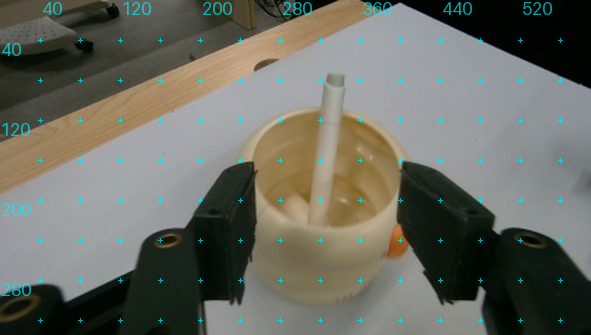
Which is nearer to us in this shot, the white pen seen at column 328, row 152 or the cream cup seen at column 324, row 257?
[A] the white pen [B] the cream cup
B
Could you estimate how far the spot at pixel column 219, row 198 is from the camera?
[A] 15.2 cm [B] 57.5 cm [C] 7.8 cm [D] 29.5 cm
C
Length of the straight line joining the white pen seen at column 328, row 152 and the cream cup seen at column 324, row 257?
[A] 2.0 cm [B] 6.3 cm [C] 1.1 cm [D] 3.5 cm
B
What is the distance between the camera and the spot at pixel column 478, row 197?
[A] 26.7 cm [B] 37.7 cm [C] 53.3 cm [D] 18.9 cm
A
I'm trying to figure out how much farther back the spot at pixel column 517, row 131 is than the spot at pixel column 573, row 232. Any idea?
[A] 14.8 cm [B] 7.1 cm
B
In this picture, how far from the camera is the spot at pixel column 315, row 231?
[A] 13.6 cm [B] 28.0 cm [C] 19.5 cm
A
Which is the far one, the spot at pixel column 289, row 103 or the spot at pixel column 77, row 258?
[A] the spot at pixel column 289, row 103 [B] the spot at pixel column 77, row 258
A
